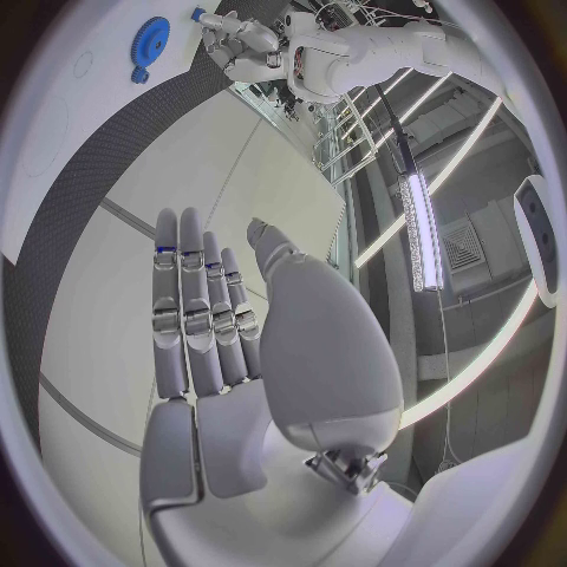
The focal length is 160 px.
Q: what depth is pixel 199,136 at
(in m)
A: 0.836 m
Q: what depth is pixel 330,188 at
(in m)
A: 1.346 m
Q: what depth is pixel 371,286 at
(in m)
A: 2.245 m
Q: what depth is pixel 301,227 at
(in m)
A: 1.290 m
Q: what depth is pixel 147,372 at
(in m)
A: 0.769 m
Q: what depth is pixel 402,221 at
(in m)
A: 1.358 m
